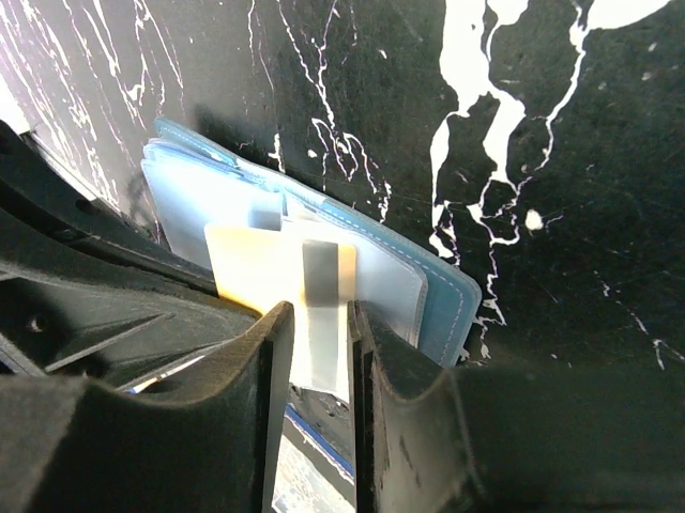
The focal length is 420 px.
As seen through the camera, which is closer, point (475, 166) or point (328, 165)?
point (475, 166)

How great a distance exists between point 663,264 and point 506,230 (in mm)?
30

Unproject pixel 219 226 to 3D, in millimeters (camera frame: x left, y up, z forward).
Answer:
(44, 12, 149)

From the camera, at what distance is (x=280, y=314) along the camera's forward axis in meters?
0.12

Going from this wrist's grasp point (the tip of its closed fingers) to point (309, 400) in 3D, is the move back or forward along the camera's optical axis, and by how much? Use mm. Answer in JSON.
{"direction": "forward", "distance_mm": 112}

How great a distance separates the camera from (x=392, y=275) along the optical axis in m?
0.13

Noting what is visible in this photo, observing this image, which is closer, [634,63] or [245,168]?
[634,63]

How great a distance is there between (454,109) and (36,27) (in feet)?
1.06

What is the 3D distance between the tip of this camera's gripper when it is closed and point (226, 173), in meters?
0.06

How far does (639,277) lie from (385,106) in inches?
2.63

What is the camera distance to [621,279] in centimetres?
8.3

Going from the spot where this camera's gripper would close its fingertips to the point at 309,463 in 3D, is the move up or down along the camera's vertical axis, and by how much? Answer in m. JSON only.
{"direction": "down", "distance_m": 0.142}

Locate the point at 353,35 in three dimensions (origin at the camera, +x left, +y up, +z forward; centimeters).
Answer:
(-0.3, 5.4, 10.1)

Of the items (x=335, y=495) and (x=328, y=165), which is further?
(x=335, y=495)

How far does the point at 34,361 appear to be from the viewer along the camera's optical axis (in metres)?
0.15

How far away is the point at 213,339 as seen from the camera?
6.60 inches

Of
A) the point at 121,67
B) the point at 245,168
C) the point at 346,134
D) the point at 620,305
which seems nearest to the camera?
the point at 620,305

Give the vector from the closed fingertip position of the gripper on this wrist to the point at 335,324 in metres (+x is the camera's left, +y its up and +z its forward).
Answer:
(-0.005, -0.007, 0.007)

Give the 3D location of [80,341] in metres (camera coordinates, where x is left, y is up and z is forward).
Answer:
(0.098, -0.030, 0.156)

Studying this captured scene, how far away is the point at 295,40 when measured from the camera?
0.12 metres

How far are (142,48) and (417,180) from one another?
0.15 metres

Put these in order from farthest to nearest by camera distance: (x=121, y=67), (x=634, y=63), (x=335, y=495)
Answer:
(x=335, y=495) → (x=121, y=67) → (x=634, y=63)

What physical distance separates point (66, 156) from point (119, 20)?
0.30 metres

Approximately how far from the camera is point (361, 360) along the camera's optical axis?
10.1 cm

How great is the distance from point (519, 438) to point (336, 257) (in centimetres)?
10.9

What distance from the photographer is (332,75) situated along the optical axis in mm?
112

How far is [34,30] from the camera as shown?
0.950 feet
